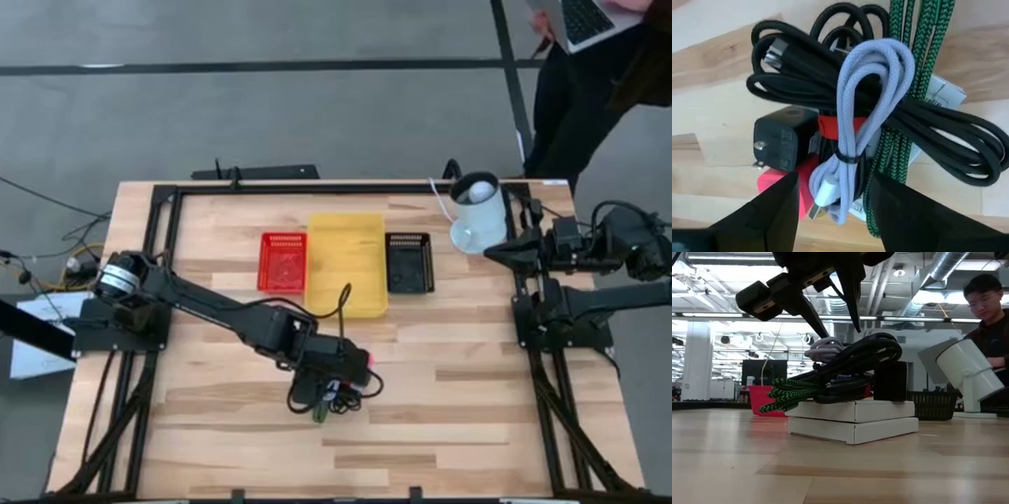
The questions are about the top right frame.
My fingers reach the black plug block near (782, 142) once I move 29 mm to the left, 4 mm up and 42 mm forward.
